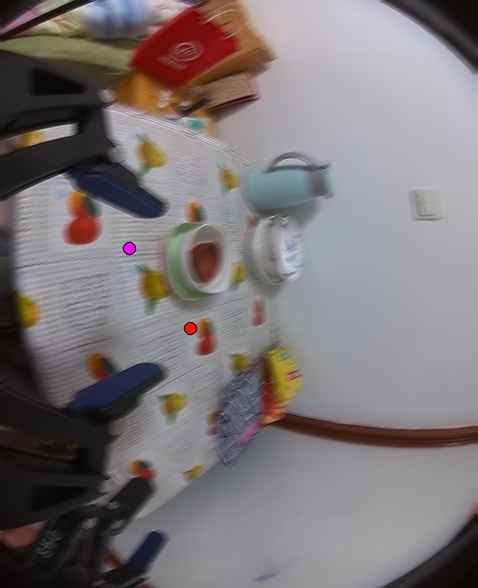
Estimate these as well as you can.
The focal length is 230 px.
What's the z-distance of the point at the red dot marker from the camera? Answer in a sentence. The point at the red dot marker sits about 0.453 m away.
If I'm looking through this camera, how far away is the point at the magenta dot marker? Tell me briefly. Looks like 0.336 m.
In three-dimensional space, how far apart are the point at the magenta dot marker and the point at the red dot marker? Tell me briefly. Looks like 0.204 m.
